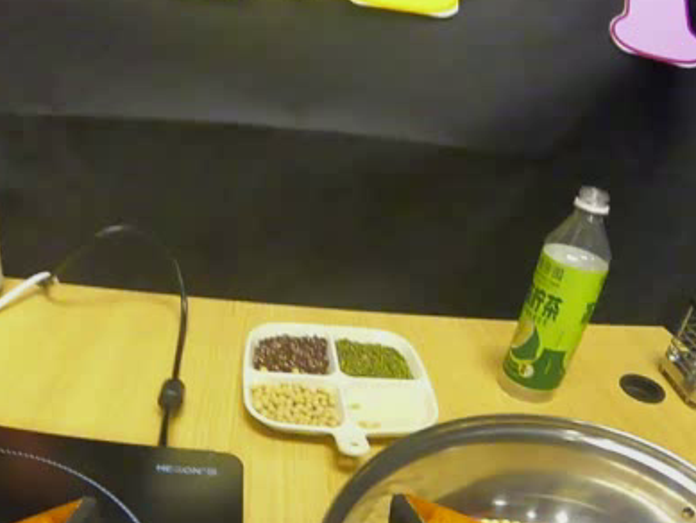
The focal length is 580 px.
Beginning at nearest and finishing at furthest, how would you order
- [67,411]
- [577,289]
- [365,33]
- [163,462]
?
[163,462]
[67,411]
[577,289]
[365,33]

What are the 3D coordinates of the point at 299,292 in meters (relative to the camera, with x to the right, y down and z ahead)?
(-0.058, 0.043, 0.685)

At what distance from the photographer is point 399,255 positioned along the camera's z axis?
680mm

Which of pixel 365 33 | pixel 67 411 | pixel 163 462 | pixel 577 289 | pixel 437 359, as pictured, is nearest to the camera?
pixel 163 462

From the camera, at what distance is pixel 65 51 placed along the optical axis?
1.783ft

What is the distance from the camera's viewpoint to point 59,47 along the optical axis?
53.9 centimetres

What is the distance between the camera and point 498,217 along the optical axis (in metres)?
0.676

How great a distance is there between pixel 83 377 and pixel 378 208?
39.5 cm

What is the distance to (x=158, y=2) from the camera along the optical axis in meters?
0.545

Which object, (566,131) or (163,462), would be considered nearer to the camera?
(163,462)

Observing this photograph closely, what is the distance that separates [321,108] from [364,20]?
0.416 feet

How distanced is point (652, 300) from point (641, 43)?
0.382 metres

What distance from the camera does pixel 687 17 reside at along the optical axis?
1.966 feet

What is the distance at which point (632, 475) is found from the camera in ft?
1.035

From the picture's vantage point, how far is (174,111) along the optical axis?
59.9 centimetres

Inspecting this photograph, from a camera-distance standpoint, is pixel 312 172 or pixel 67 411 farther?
pixel 312 172

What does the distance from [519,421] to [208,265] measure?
442 millimetres

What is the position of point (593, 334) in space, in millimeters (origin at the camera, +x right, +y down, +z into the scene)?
(279, 90, 600)

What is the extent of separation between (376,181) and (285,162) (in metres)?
0.108

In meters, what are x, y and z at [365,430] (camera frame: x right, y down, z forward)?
(0.015, 0.133, 0.383)

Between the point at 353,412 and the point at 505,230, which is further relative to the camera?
the point at 505,230

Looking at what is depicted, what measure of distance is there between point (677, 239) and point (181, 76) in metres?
0.670

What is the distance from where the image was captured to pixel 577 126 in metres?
0.646
